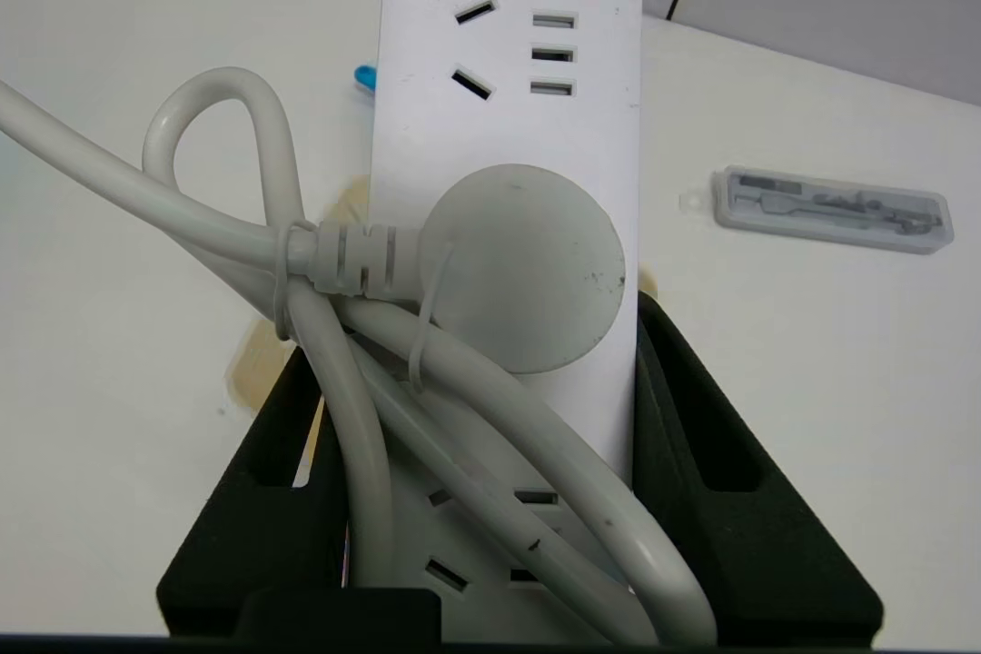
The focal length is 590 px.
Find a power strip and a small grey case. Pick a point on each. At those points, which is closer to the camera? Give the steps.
Power strip: at (508, 74), depth ≈ 11.3 cm
Small grey case: at (774, 203), depth ≈ 34.7 cm
Depths: 11.3 < 34.7
Closer: power strip
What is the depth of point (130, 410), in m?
0.314
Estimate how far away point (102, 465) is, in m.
0.302
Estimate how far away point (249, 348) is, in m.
0.327
